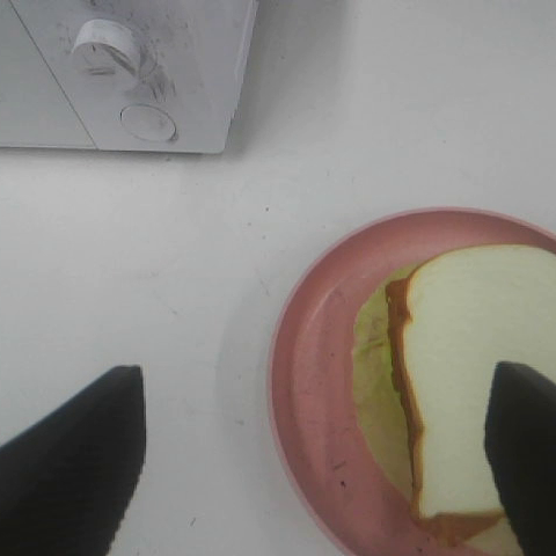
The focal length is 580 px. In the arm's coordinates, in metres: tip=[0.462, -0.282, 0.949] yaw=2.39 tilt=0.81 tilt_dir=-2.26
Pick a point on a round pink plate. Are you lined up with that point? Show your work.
Round pink plate: pixel (358, 509)
Going straight down, the gripper lands at: (329, 482)
Gap right in the image ≈ 0.014 m
Gap up in the image ≈ -0.013 m
Image right, in the arm's axes = (cos(yaw), sin(yaw)) = (cos(2.39), sin(2.39)) = (-0.731, 0.683)
Image up, in the arm's axes = (-sin(yaw), cos(yaw)) = (-0.683, -0.731)
Move = gap right · image right + gap up · image up = 0.014 · (-0.731, 0.683) + (-0.013) · (-0.683, -0.731) = (-0.001, 0.019) m
New position = tip + move = (0.462, -0.282) + (-0.001, 0.019) = (0.461, -0.263) m
Length of the move = √((-0.001)² + 0.019²) = 0.019 m
Lined up (within 0.02 m)? 0.019 < 0.02, so yes
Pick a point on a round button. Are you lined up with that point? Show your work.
Round button: pixel (143, 121)
Going straight down, the gripper lands at: (329, 482)
Gap right in the image ≈ -0.119 m
Gap up in the image ≈ 0.219 m
Image right, in the arm's axes = (cos(yaw), sin(yaw)) = (cos(2.39), sin(2.39)) = (-0.731, 0.683)
Image up, in the arm's axes = (-sin(yaw), cos(yaw)) = (-0.683, -0.731)
Move = gap right · image right + gap up · image up = -0.119 · (-0.731, 0.683) + 0.219 · (-0.683, -0.731) = (-0.063, -0.241) m
New position = tip + move = (0.462, -0.282) + (-0.063, -0.241) = (0.399, -0.523) m
Length of the move = √((-0.063)² + (-0.241)²) = 0.249 m
Lined up (within 0.02 m)? 0.249 ≥ 0.02, so no
